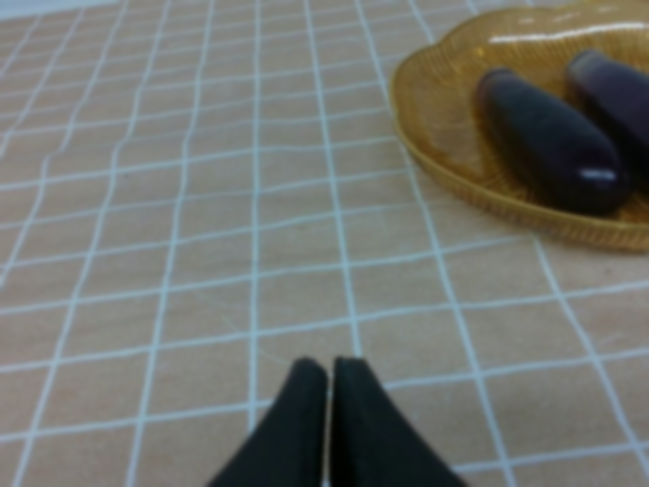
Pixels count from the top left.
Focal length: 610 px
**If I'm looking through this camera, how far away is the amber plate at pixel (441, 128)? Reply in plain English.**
About 39.5cm from the camera.

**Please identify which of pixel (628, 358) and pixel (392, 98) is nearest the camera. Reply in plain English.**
Going with pixel (628, 358).

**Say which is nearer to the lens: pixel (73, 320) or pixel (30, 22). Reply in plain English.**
Should be pixel (73, 320).

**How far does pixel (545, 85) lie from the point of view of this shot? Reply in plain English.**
Looks like 41.7cm.

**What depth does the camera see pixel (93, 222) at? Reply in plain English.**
Somewhere near 37.3cm.

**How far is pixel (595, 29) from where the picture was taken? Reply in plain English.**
The camera is 42.1cm from pixel (595, 29).

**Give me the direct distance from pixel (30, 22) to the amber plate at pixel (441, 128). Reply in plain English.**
Approximately 49.3cm.

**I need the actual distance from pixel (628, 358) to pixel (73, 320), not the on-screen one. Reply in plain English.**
About 26.1cm, straight-line.

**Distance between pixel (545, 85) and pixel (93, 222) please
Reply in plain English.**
Just about 30.8cm.

